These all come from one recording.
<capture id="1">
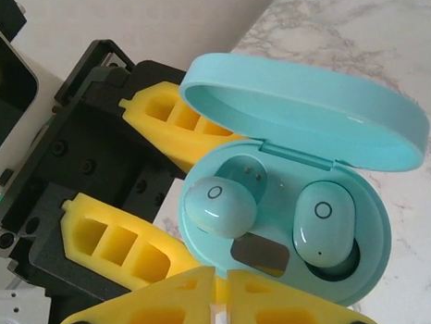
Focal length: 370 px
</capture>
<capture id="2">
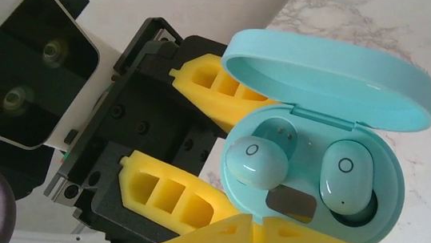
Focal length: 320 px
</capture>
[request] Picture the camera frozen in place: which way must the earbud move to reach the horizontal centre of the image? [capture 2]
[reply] left
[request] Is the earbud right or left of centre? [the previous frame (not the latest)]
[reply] right
